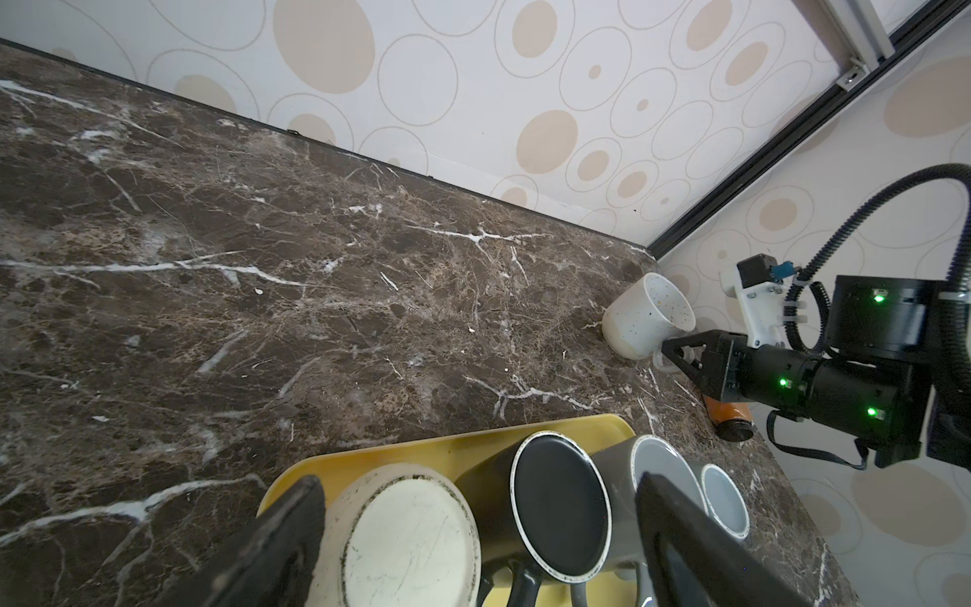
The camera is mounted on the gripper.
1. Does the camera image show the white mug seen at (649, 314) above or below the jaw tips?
above
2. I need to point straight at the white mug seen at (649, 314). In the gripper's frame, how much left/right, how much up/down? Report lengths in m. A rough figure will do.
right 0.22 m and down 0.12 m
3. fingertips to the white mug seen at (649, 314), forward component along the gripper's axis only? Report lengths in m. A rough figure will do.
0.32 m
